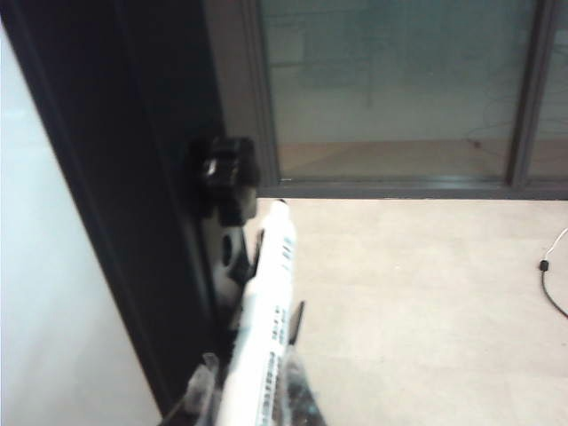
Input: How much more distant than the black bracket at (226, 177) is point (478, 19)?
Output: Point (478, 19) is 141 centimeters farther back.
Input: How much more distant than point (368, 302) is point (373, 37)?
Output: Point (373, 37) is 24 centimeters farther back.
Input: How much more distant than point (201, 289) is point (481, 350)?
Output: Point (481, 350) is 105 centimeters farther back.
